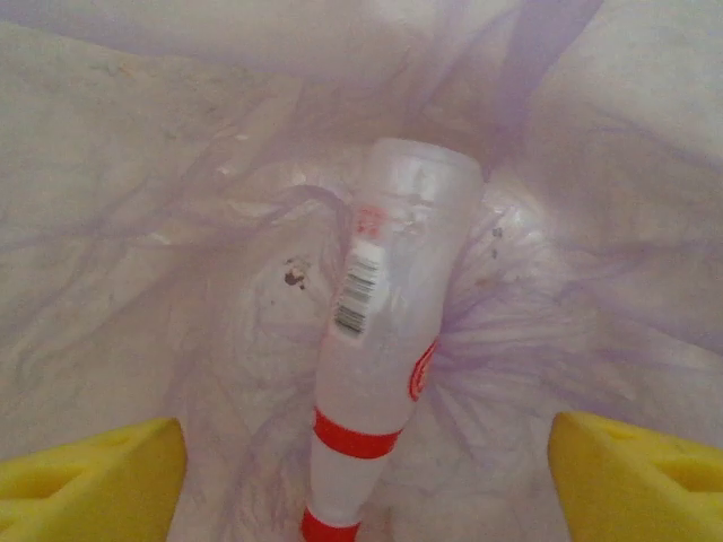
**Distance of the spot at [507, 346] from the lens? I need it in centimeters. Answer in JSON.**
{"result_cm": 25.0}

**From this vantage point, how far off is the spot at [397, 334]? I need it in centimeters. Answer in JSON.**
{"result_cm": 18.1}

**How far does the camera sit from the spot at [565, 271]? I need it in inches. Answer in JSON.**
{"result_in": 9.7}

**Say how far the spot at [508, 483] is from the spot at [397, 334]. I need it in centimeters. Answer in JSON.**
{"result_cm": 14.3}

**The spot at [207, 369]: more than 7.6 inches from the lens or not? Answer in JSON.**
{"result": true}

